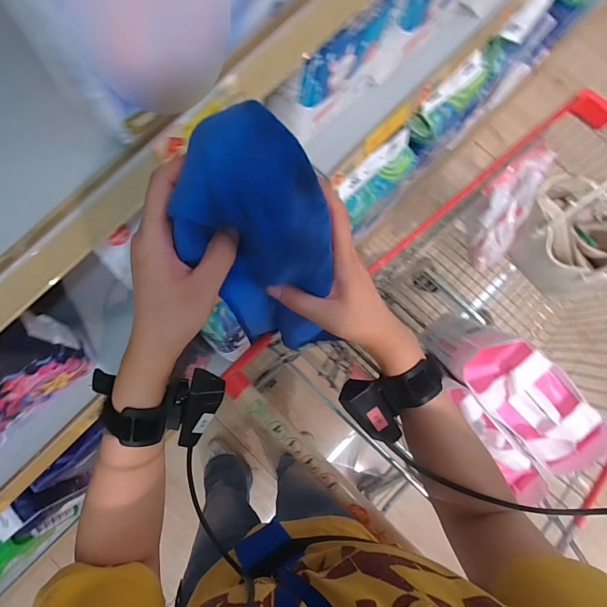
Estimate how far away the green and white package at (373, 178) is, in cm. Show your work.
Opposite edges: (409, 133), (342, 200)
Physical size ~ 27.0 cm
Size in the image = sqrt((409 - 342)**2 + (200 - 133)**2) = 95 px
Focal length ~ 370 px
Distance from the camera = focal length * physical size / size in the image = 370 * 27.0 / 95 = 105.2 cm
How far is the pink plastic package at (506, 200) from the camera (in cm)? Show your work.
Opposite edges: (542, 145), (473, 266)
Physical size ~ 32.5 cm
Size in the image = sqrt((542 - 473)**2 + (266 - 145)**2) = 139 px
Distance from the camera = focal length * physical size / size in the image = 370 * 32.5 / 139 = 86.5 cm
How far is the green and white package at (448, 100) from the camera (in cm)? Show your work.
Opposite edges: (485, 59), (412, 142)
Physical size ~ 30.2 cm
Size in the image = sqrt((485 - 412)**2 + (142 - 59)**2) = 111 px
Distance from the camera = focal length * physical size / size in the image = 370 * 30.2 / 111 = 100.7 cm
